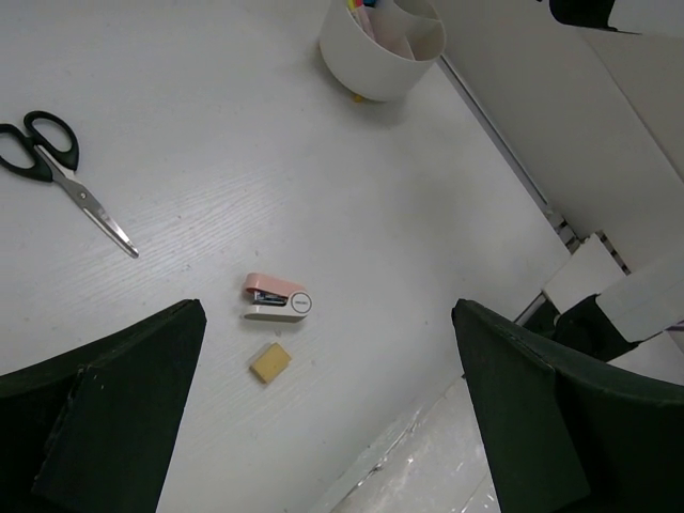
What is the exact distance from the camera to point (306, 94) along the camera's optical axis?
0.526 meters

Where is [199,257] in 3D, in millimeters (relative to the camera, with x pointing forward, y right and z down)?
(398, -139, -5)

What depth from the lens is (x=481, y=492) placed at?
0.436 m

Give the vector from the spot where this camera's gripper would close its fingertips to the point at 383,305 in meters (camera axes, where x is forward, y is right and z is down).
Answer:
(0.319, 0.048, 0.031)

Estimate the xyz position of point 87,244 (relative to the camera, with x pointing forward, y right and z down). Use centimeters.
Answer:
(35.9, -22.3, -1.6)

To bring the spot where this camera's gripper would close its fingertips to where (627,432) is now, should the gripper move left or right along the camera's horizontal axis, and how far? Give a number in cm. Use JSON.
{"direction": "right", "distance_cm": 4.7}

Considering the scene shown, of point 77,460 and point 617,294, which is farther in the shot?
point 617,294

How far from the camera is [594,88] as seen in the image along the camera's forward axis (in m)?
0.606

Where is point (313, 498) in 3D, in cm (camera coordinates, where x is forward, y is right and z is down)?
(36.9, -2.8, 21.0)

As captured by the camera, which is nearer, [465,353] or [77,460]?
[77,460]

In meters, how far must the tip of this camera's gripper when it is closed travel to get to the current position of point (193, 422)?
0.261

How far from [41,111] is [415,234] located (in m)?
0.405

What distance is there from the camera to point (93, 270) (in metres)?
0.355

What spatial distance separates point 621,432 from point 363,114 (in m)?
0.544

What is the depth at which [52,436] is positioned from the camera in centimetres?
7.3

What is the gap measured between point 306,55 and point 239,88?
11.9cm

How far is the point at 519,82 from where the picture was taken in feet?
2.200

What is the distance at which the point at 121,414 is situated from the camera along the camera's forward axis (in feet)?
0.313

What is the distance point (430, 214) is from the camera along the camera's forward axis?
0.548 m

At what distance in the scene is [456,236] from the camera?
1.819 feet

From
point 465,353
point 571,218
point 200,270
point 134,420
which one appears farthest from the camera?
point 571,218

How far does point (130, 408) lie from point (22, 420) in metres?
0.034

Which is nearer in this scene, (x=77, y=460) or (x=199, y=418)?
(x=77, y=460)

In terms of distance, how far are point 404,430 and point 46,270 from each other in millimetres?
359

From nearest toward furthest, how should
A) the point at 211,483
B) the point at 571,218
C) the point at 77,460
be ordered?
the point at 77,460 → the point at 211,483 → the point at 571,218

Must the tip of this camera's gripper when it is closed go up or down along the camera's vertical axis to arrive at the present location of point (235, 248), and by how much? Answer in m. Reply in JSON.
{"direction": "up", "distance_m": 0.030}

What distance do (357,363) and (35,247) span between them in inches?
12.05
